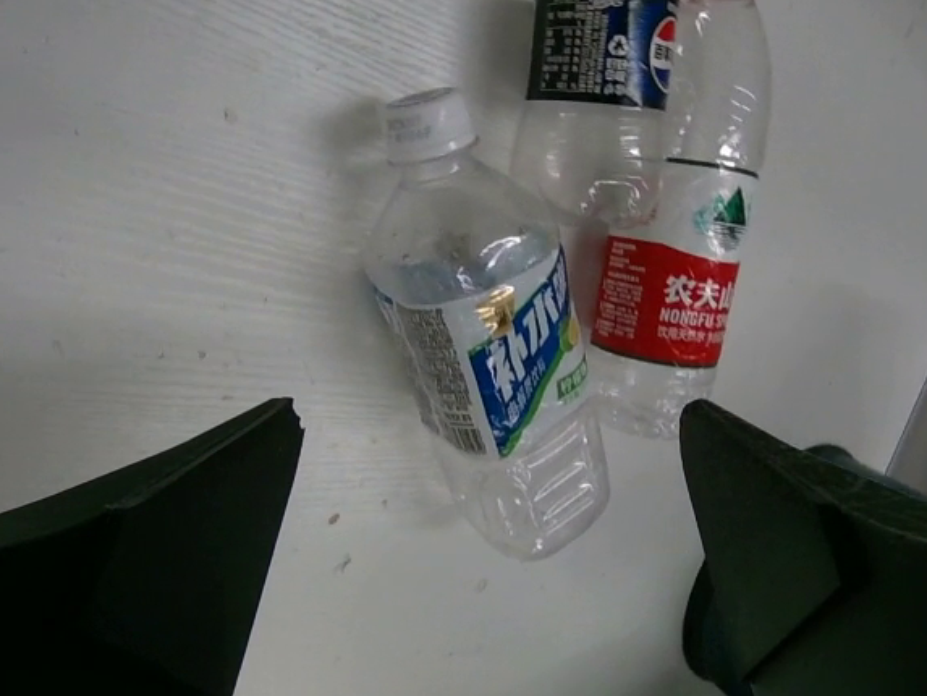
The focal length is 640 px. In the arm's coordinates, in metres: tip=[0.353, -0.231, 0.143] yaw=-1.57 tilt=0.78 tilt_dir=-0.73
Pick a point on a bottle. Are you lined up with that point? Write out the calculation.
Bottle: at (466, 261)
Spot straight below the gripper: (321, 295)
Gap right in the picture ≈ 0.031 m
Gap up in the picture ≈ 0.020 m
Picture right, in the arm's axes = (cos(yaw), sin(yaw)) = (cos(-1.57), sin(-1.57)) = (0.001, -1.000)
Picture up, in the arm's axes = (-sin(yaw), cos(yaw)) = (1.000, 0.001)
Move = gap right × picture right + gap up × picture up = 0.031 × (0.001, -1.000) + 0.020 × (1.000, 0.001) = (0.020, -0.031) m
Goal = tip + move = (0.353, -0.231) + (0.020, -0.031) = (0.373, -0.262) m
Distance to move = √(0.020² + (-0.031)²) = 0.037 m
Lined up (within 0.02 m)? 0.037 ≥ 0.02, so no
